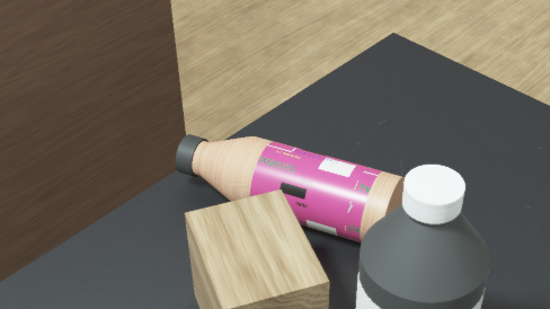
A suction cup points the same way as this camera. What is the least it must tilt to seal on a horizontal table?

about 50 degrees

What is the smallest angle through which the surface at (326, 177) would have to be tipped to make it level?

about 21 degrees

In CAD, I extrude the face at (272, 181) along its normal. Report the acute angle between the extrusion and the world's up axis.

about 50 degrees

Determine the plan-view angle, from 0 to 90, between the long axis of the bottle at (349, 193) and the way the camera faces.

about 65 degrees

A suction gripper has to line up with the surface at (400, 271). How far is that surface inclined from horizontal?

about 56 degrees

